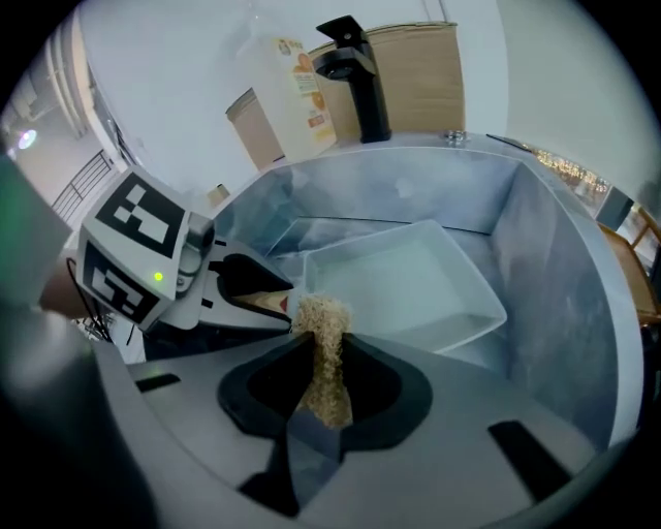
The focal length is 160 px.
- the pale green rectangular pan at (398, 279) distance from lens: 19.8 cm
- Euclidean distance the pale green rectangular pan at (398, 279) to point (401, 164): 15.8 cm
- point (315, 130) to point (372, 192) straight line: 13.7 cm
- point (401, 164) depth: 18.6 cm
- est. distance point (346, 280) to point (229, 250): 15.4 cm
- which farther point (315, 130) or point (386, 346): point (315, 130)
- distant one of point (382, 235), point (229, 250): point (382, 235)
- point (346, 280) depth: 22.1 cm
